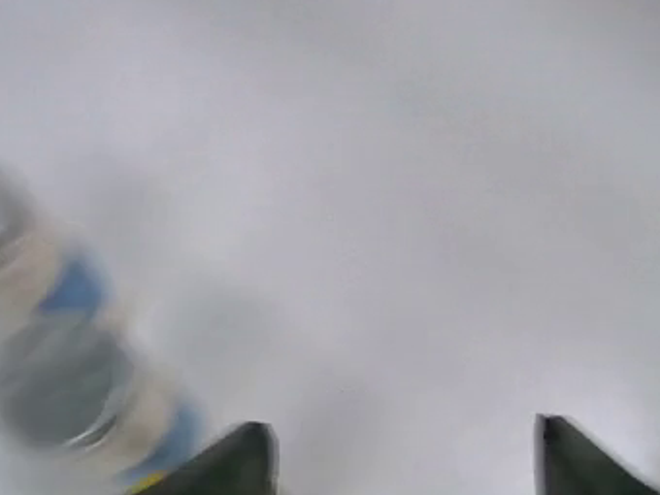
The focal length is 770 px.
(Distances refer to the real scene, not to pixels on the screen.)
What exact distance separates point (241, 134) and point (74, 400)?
0.268 metres

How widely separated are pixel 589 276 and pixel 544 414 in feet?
0.312

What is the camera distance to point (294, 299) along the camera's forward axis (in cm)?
48.5

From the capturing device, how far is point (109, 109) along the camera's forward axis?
1.851 ft

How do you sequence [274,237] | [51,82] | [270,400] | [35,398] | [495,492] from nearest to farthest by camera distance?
1. [35,398]
2. [495,492]
3. [270,400]
4. [274,237]
5. [51,82]

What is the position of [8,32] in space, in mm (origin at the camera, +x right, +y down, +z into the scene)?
(-228, -153, 604)

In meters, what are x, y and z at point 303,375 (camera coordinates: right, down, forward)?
(-0.015, 0.077, 0.463)

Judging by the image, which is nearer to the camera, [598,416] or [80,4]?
[598,416]

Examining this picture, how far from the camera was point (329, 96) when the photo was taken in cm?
55.0

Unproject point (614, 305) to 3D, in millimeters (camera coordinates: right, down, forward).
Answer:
(176, 35, 459)

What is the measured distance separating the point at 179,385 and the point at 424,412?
5.81 inches

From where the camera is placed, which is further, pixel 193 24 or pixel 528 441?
pixel 193 24

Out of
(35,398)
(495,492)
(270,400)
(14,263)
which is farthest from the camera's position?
(270,400)

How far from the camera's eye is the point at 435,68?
1.806 ft

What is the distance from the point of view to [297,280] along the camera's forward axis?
49.1cm

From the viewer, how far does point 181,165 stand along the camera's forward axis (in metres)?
0.538

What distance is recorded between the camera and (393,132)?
1.741 ft

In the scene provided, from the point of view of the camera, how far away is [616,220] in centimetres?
48.4

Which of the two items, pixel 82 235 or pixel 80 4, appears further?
pixel 80 4

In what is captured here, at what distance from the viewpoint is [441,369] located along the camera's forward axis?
45.4 centimetres

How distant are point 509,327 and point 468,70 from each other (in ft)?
0.632

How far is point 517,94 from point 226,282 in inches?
9.31

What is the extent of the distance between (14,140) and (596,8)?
420 mm
